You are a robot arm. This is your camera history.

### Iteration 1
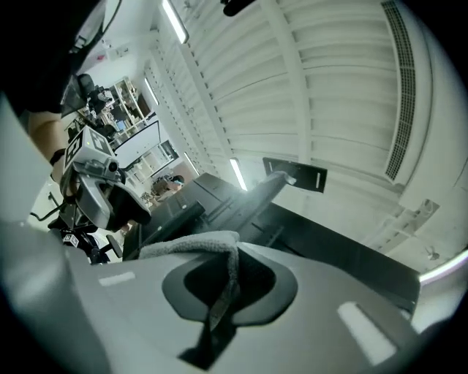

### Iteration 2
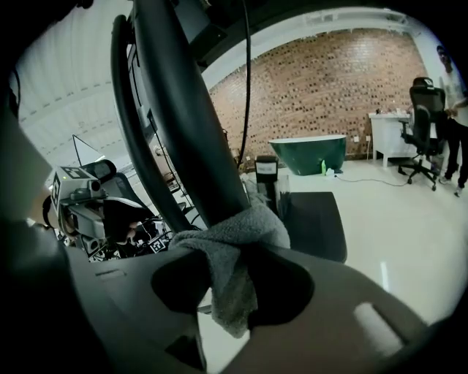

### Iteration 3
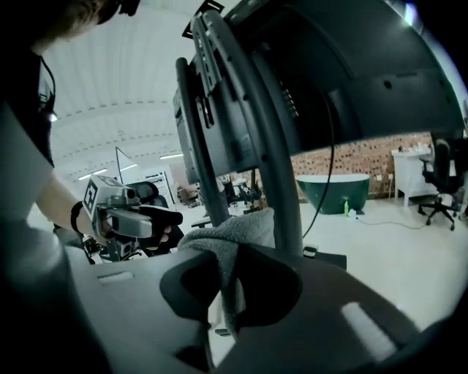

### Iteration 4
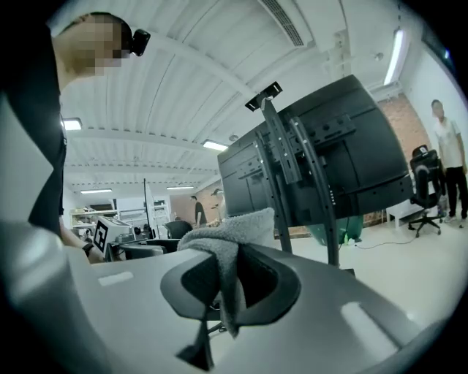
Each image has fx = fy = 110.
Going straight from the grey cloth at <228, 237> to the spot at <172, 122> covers 237 centimeters.
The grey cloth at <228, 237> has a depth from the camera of 10 centimeters.
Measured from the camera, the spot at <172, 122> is 175 centimeters away.
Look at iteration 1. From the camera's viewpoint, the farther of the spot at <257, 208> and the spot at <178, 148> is the spot at <178, 148>.
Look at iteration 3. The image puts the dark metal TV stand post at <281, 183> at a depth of 14 centimeters.
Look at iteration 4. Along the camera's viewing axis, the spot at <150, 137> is 179 centimeters out.
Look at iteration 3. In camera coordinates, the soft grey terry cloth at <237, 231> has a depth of 10 centimeters.
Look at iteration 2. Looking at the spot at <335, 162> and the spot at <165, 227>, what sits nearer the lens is the spot at <165, 227>.
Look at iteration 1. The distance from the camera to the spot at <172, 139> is 414 centimeters.
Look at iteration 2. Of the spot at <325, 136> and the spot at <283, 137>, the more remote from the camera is the spot at <283, 137>.
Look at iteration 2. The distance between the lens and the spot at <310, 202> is 25 centimeters.
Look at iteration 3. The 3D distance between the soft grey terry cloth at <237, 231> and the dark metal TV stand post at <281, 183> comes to 8 centimeters.
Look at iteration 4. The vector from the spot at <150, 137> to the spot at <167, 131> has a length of 36 centimeters.
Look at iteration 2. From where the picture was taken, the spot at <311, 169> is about 156 centimeters away.
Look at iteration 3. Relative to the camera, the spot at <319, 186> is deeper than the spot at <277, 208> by 133 centimeters.
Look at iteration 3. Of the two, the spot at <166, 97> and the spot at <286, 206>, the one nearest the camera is the spot at <286, 206>.
